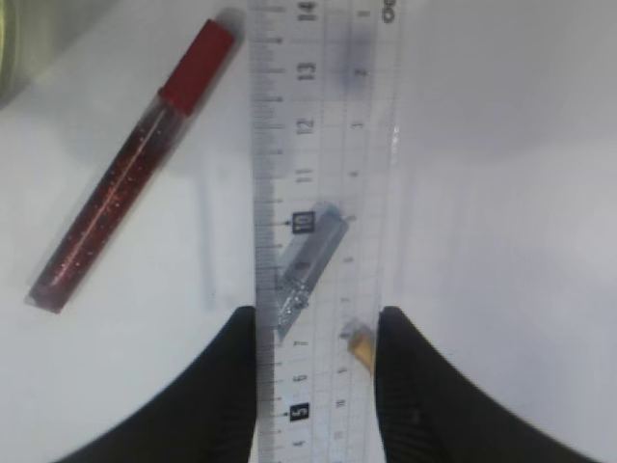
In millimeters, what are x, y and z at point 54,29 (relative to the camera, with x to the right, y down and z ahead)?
(-89, -65, 167)

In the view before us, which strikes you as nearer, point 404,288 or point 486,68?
point 486,68

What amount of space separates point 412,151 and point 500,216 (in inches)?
1.99

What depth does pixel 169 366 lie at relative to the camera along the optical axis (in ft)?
0.687

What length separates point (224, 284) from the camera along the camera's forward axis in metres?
0.201

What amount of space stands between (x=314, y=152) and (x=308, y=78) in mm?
16

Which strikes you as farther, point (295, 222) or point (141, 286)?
point (141, 286)

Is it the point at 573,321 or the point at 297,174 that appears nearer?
the point at 297,174

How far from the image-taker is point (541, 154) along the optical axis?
20.1cm

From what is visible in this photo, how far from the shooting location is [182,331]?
0.205m

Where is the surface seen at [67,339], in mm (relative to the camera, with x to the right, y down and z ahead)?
(-101, 52, 201)

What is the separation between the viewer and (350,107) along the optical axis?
10.6 centimetres

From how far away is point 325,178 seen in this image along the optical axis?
0.111 metres

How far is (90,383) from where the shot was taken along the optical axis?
8.17 inches

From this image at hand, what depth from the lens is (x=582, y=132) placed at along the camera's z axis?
0.200 meters

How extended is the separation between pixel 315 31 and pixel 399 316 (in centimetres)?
6.6

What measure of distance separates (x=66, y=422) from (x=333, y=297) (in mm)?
160

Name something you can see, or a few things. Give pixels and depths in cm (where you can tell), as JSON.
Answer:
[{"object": "red glue stick", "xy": [126, 174], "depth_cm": 17.5}, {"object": "clear ruler", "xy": [323, 193]}]
